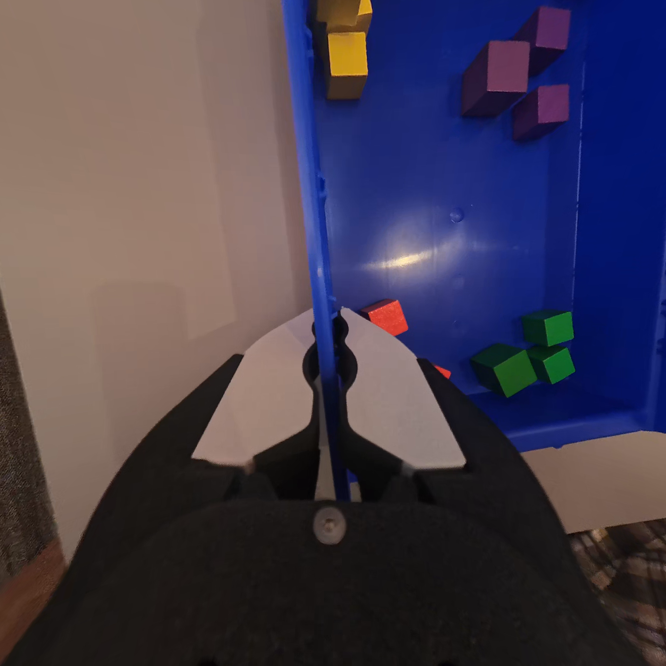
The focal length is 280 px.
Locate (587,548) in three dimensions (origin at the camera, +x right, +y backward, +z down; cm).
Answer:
(28.6, -31.4, 24.2)

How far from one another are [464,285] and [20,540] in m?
1.582

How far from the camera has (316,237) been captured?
0.089 metres

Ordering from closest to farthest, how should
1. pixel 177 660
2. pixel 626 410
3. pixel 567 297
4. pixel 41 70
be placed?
pixel 177 660 < pixel 41 70 < pixel 626 410 < pixel 567 297

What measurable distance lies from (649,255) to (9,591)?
26.73 inches

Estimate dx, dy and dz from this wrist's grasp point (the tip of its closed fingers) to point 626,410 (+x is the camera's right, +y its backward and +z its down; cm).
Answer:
(18.8, -3.5, 6.0)

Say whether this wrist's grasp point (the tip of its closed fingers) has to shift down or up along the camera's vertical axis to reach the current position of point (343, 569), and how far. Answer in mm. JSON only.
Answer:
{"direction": "down", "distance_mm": 47}

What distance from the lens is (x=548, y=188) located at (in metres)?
0.192

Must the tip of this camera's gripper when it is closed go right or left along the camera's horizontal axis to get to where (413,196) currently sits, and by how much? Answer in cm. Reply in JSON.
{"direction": "right", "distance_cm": 5.3}

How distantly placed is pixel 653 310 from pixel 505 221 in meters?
0.099

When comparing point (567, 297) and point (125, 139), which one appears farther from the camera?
point (567, 297)

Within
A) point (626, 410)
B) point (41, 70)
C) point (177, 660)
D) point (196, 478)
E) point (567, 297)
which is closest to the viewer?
point (177, 660)

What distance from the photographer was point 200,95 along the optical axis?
16.0 cm

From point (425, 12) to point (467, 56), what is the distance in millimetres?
35

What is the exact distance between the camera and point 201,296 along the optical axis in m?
0.177

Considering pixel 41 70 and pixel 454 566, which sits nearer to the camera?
pixel 454 566

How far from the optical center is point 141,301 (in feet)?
0.573

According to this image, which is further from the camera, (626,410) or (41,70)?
(626,410)

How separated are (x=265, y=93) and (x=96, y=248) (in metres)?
0.136

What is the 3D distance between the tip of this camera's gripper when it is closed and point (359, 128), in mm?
120

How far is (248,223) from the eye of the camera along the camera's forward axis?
0.174m

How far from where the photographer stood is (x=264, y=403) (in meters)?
0.077

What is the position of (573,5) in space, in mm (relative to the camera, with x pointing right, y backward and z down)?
(150, -174, -205)

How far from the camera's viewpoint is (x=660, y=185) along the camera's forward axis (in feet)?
0.511

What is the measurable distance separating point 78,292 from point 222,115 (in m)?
0.137

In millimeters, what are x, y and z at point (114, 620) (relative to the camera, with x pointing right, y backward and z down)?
(-30, -39, 40)

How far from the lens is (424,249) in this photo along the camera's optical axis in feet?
0.618
